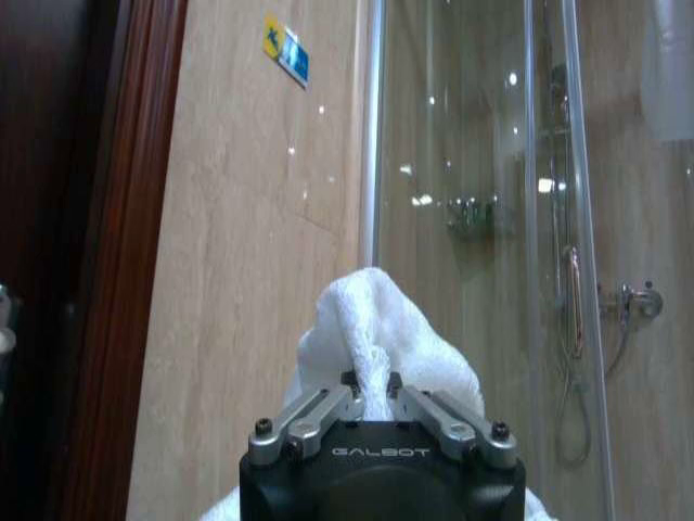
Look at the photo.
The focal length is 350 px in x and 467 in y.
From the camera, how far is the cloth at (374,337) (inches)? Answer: Somewhere near 8.1 in.
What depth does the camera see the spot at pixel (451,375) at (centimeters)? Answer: It's about 21.3 cm away.
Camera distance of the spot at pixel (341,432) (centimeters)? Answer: The camera is 14.1 cm from the spot at pixel (341,432).
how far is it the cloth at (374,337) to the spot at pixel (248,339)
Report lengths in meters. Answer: Estimated: 0.454 m.
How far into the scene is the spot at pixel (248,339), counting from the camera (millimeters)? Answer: Depth: 613 mm.
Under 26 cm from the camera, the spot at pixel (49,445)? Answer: no
